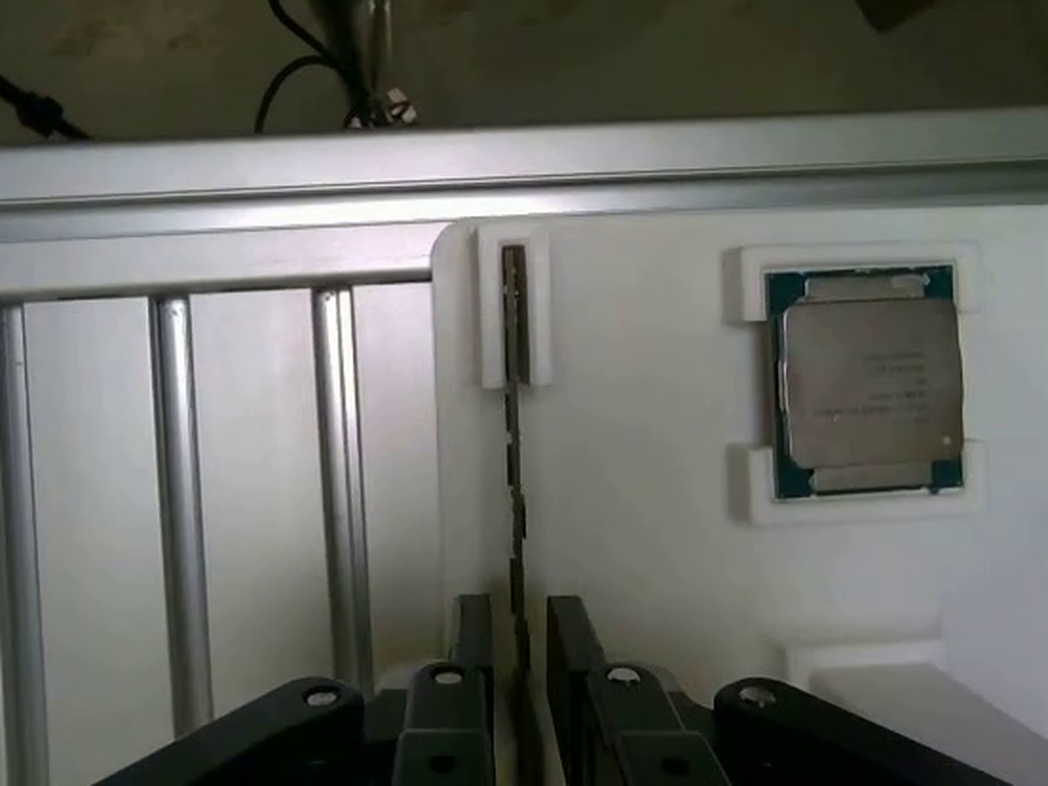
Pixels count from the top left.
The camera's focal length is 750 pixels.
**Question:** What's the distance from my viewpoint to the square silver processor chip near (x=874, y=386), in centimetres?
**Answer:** 17.0

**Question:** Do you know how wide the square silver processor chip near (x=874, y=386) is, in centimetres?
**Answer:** 4.2

